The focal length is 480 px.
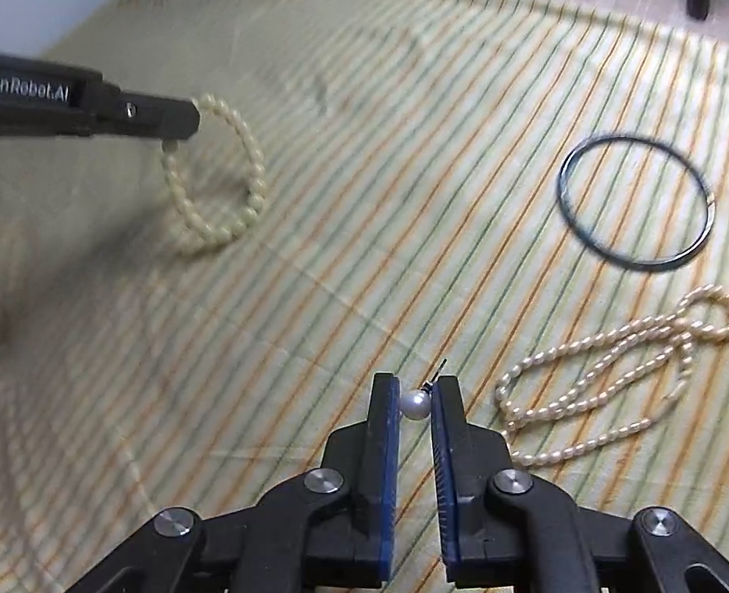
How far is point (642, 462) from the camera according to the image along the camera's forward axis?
0.435ft

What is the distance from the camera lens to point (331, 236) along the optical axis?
0.200 metres

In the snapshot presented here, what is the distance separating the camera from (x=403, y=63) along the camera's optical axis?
0.238 m

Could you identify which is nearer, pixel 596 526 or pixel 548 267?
pixel 596 526

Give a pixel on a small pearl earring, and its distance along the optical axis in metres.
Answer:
(415, 406), 0.120 metres

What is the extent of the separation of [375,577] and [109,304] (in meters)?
0.202

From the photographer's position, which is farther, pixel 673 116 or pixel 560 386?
pixel 673 116

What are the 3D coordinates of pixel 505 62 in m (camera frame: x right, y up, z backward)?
(0.072, 0.122, -0.221)

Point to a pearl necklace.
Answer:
(622, 375)

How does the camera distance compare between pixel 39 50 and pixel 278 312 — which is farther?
pixel 39 50

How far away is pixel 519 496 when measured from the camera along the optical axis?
7.6 centimetres

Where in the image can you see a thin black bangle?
[635, 204]

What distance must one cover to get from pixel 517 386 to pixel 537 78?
0.154 meters

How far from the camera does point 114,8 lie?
1.250 feet

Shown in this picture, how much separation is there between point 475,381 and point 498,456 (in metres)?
0.070

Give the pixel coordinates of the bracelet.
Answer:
[219,187]

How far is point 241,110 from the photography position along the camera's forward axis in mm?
253

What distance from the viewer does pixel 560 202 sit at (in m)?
0.180

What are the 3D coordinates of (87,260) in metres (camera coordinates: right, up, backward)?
(-0.155, 0.017, -0.236)

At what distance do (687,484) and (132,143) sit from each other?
33.1cm

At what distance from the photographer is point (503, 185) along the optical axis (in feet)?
0.624
